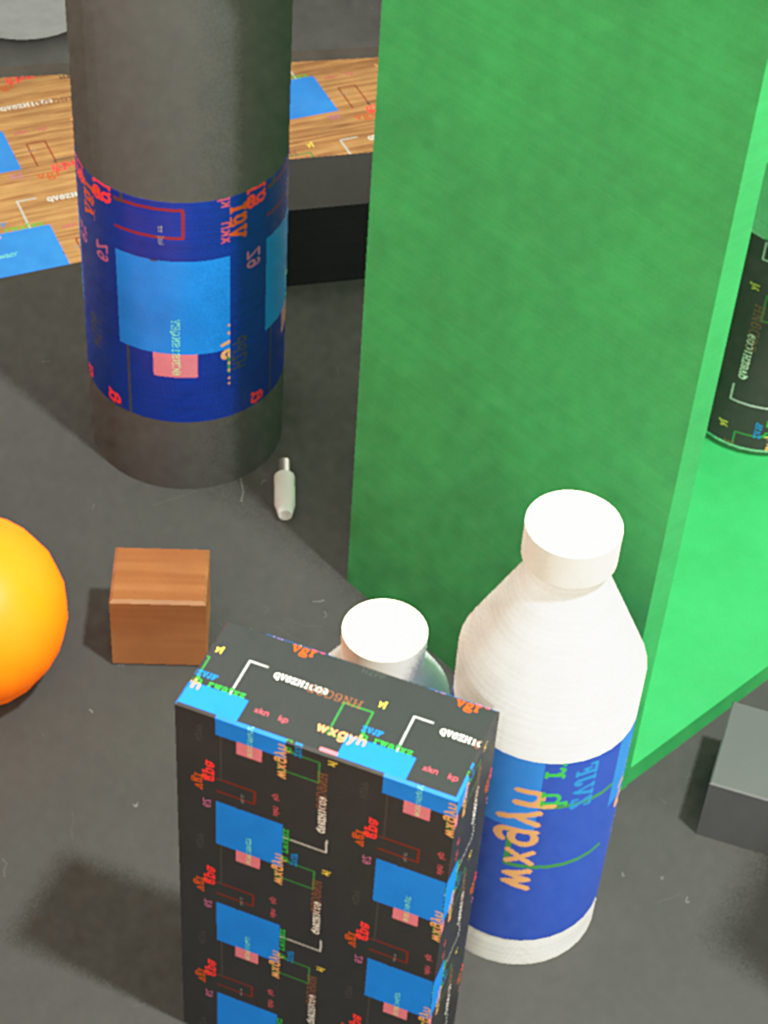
Between pixel <512, 543> and pixel <394, 1020>, the more distant from the lens is pixel <512, 543>.
The plug @ <284, 490> sits 870 millimeters from the camera.
From the viewpoint of this photo, the box @ <324, 837> is 581 millimeters away.
From the lens, the block @ <160, 606> is about 779 millimeters away.
